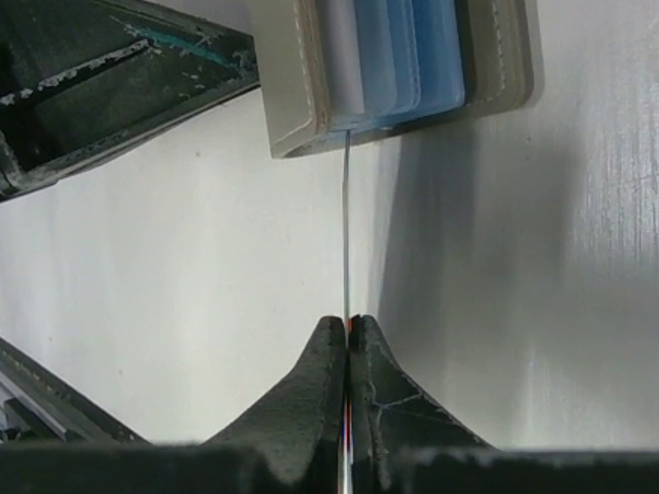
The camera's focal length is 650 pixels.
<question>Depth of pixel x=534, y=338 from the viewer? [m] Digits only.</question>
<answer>0.148</answer>
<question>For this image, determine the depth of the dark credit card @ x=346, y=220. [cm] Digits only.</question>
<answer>19.4</answer>
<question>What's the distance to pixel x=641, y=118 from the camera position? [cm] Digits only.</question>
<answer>12.1</answer>
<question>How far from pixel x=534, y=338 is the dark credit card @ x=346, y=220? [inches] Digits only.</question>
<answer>2.7</answer>
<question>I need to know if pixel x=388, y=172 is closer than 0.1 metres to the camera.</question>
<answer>no</answer>
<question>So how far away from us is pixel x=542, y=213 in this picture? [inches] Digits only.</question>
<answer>5.6</answer>
